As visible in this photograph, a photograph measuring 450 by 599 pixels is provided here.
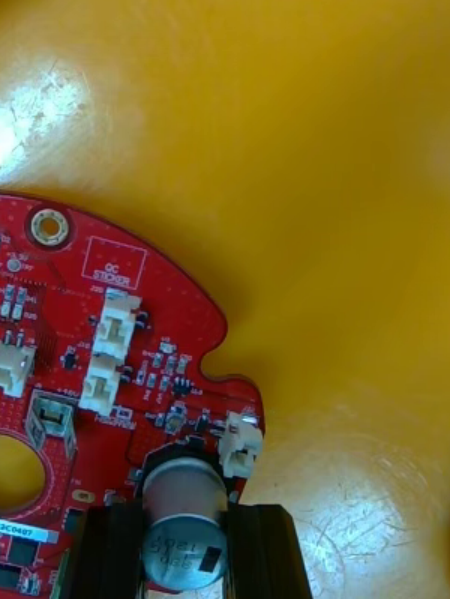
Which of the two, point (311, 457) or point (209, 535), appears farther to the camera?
point (311, 457)

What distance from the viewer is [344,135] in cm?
10.8

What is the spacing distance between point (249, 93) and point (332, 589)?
105 mm

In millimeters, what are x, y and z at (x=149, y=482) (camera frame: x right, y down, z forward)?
(-14, 33, 108)

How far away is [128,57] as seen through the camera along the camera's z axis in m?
0.10

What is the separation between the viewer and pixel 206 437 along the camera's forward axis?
110 millimetres

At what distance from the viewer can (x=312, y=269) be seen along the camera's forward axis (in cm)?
11.4

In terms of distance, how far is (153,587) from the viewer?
0.411ft

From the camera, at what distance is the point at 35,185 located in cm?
10.5

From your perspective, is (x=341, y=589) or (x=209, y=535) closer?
(x=209, y=535)

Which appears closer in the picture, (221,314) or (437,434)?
(221,314)

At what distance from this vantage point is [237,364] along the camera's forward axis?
118 mm

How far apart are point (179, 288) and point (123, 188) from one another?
23 mm

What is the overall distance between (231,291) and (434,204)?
42 millimetres

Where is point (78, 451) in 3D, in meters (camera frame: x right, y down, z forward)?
(-0.027, 0.028, 0.110)

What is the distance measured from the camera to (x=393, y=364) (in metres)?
0.12

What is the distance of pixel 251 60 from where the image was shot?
103 millimetres

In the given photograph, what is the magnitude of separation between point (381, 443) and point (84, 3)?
102mm

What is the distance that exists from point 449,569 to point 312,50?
112 mm

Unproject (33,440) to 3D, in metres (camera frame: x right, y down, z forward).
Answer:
(-0.034, 0.025, 0.106)
